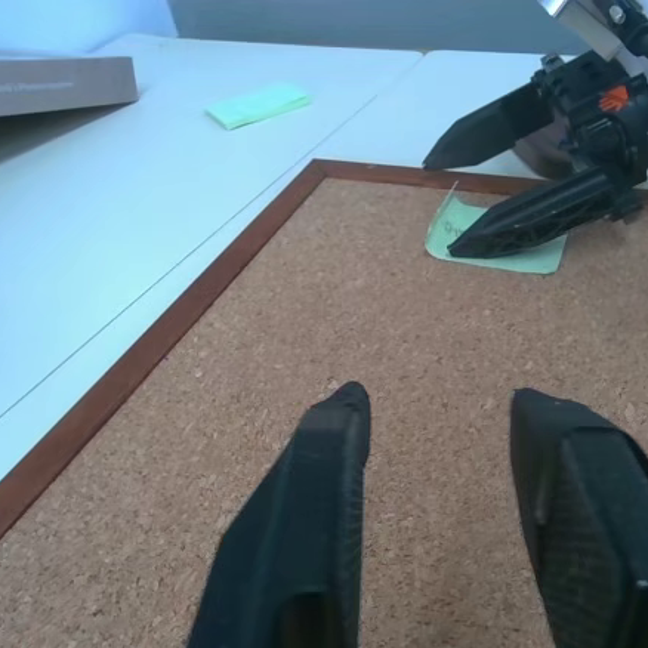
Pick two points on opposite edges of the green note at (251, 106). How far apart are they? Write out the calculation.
Real span ≈ 8.1 cm
Opposite edges: (214, 119), (303, 90)
Span in the image = √((303 − 214)² + (119 − 90)²) = 94 px
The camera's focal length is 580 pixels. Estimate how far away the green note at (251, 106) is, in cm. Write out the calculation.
Distance = focal length × real span / span in the image = 580 × 8.1 / 94 = 50.0 cm
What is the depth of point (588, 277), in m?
0.261
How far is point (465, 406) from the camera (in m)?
0.213
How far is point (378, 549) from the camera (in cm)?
17.5
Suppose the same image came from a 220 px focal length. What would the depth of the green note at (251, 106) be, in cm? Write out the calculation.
Distance = focal length × real span / span in the image = 220 × 8.1 / 94 = 19.0 cm
